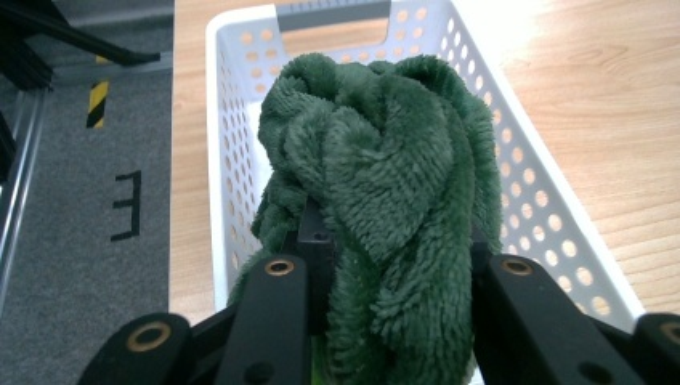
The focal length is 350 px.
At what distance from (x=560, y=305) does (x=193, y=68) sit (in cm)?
33.2

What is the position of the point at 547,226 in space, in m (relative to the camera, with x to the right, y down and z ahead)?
(0.109, 0.018, 0.182)

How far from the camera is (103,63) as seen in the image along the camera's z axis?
1139 millimetres

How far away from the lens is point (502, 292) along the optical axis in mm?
61

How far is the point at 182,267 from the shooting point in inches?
9.00

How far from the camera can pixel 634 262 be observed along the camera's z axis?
0.23 m

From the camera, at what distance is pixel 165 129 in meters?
1.02

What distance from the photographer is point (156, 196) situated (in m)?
0.92

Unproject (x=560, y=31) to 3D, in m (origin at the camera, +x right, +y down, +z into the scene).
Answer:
(0.212, -0.155, 0.332)

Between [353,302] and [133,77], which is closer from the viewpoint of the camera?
[353,302]

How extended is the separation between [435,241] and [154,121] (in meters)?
1.15

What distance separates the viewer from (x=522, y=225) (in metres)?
0.20

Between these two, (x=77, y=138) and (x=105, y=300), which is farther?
(x=77, y=138)

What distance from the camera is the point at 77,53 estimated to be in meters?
1.16

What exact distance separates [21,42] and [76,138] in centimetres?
32.0

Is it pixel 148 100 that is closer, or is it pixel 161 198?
pixel 161 198

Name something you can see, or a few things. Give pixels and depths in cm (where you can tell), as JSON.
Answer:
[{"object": "basket", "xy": [228, 121], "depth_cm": 21.3}, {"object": "cloth", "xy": [377, 169]}]

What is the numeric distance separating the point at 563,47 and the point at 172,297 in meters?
0.39
